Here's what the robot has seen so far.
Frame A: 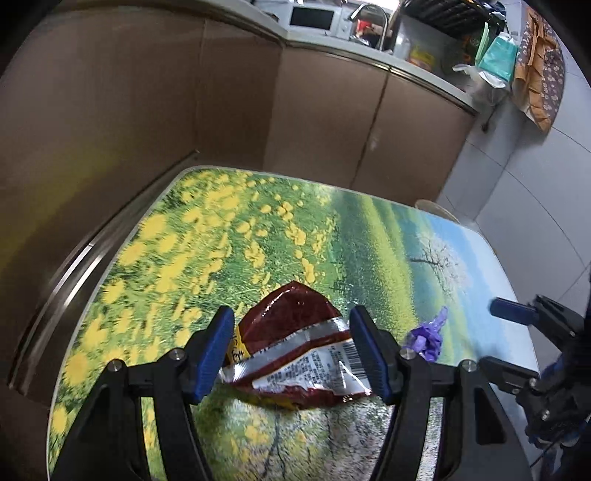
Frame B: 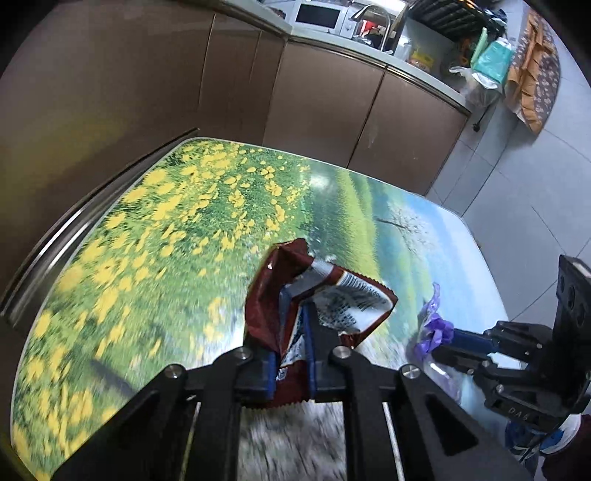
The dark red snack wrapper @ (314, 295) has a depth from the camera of 0.112 m.
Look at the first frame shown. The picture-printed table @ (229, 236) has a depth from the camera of 0.231 m.
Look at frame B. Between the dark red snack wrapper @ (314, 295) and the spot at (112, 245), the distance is 0.198 m.
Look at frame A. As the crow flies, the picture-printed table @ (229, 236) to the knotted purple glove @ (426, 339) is 0.210 m.
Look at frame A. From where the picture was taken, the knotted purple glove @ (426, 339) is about 0.149 m away.
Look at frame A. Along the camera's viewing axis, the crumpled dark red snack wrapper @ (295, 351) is 0.133 m out.
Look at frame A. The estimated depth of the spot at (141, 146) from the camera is 0.272 m.
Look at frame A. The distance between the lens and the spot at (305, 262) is 0.225 m.
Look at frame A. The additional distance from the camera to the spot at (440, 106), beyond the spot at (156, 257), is 0.483 m.
